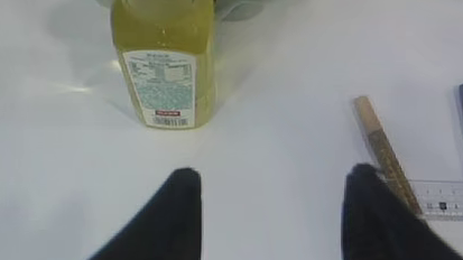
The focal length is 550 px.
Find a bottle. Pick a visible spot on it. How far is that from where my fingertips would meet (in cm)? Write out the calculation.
Where the fingertips would meet: pixel (273, 205), depth ≈ 12.0 cm
Bottle: pixel (164, 6), depth ≈ 30.3 cm
Forward = object depth − fingertip depth = 30.3 − 12.0 = 18.3 cm
Right of the fingertips ≈ -5.7 cm
Down from the fingertips ≈ -6.2 cm
Total distance = √(forward² + right² + down²) = √(18.3² + (-5.7)² + (-6.2)²) = 20.1 cm
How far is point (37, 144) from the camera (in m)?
0.420
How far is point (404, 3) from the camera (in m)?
0.511
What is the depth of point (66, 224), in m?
0.392
